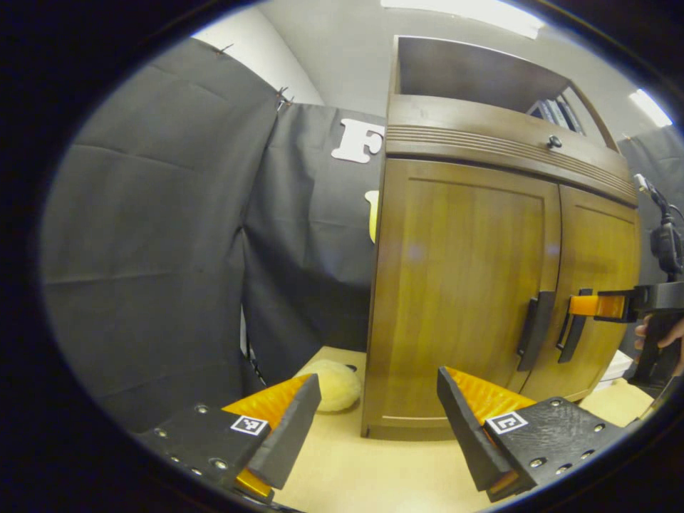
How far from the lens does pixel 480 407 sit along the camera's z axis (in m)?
0.076

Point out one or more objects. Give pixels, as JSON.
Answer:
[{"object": "small knob", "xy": [554, 141]}, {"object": "pale fluffy ball", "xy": [338, 385]}, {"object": "light wooden table", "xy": [363, 477]}, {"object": "brown wooden shoe cabinet", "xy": [491, 135]}]

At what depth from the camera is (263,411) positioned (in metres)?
0.089

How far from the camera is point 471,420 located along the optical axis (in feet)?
0.217

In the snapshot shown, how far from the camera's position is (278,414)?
0.088 meters

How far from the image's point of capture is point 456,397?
90 millimetres
